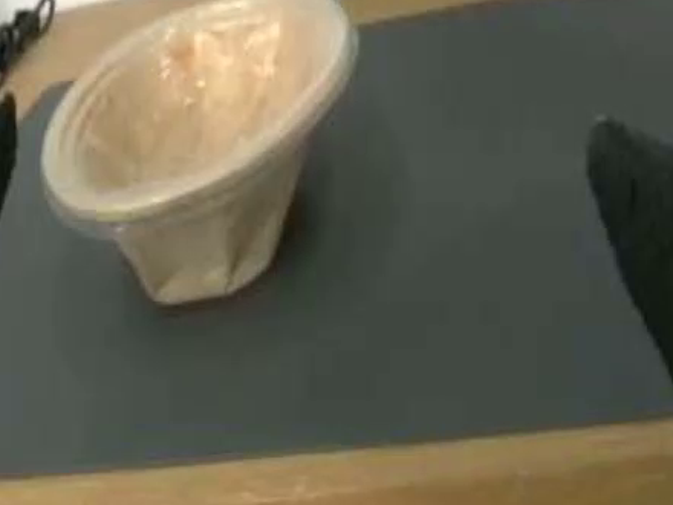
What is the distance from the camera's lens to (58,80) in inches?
25.75

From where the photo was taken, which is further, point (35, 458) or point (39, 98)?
point (39, 98)

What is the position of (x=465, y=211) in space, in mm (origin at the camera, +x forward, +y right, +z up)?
(382, 63, 16)

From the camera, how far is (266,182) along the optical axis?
0.32 metres

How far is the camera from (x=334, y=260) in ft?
1.21

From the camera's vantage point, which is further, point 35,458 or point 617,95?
point 617,95

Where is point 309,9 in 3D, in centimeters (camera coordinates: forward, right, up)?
(41.2, -1.5, 10.2)

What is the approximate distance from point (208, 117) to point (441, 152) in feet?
0.44

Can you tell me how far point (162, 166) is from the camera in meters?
0.40

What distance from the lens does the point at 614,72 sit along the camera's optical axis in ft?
1.53

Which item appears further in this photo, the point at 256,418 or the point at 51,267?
the point at 51,267

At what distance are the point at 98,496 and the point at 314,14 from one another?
219 mm

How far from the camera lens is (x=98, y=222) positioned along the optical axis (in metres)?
0.29

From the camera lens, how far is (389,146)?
17.50 inches

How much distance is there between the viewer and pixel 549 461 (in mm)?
269

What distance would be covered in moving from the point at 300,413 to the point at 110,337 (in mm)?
109

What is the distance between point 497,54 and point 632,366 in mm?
261
